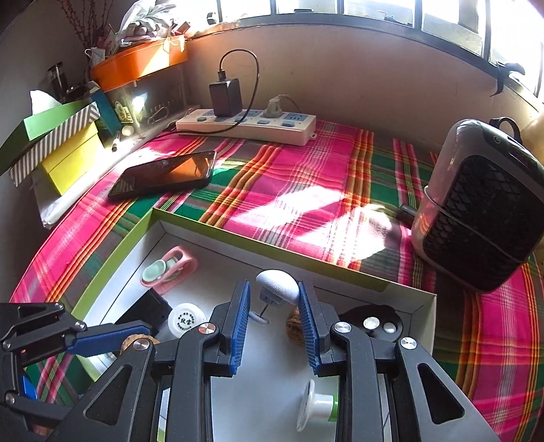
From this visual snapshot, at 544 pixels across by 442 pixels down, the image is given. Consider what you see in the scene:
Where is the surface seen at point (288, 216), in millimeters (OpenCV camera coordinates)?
(16, -5, 214)

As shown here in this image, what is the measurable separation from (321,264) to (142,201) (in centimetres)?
23.2

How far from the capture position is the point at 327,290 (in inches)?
6.10

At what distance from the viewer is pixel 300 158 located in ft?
0.943

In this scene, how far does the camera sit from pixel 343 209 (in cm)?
21.7

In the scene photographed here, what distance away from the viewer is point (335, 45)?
0.974ft

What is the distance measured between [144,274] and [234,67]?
0.476 metres

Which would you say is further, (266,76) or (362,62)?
(266,76)

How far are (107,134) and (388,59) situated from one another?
66.9 cm

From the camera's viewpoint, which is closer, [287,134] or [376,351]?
[376,351]

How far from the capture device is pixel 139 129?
428 mm

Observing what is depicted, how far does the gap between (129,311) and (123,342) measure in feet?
0.093

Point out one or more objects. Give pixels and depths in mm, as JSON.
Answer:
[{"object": "tray", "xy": [187, 223], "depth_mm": 174}, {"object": "knob", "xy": [279, 286], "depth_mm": 109}, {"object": "black dish", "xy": [374, 318], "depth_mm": 117}]

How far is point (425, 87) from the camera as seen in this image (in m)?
0.261

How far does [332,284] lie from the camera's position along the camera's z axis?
0.147 meters

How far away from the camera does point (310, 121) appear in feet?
1.031

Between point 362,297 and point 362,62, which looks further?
point 362,62

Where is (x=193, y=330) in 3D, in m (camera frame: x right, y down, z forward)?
(-0.030, 0.042, 0.074)
